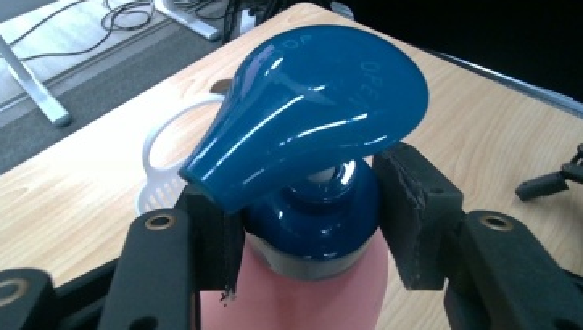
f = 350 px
Checking: how far is point (566, 13) from my camera right now? No need to be exact. Answer: about 1.0m
Estimate the camera's range to point (68, 66). No need to be exact. Answer: about 1.6m
closer to camera: point (81, 58) or point (417, 37)? Answer: point (417, 37)
Which one is closer to the lens, point (102, 36) or point (413, 174), in this image? Answer: point (413, 174)
Estimate the distance that separates point (432, 227) and point (68, 66). No need to be exact. Answer: about 1.9m
Is point (432, 227) more distant from the camera than 0.06m? Reply YES or NO. Answer: YES
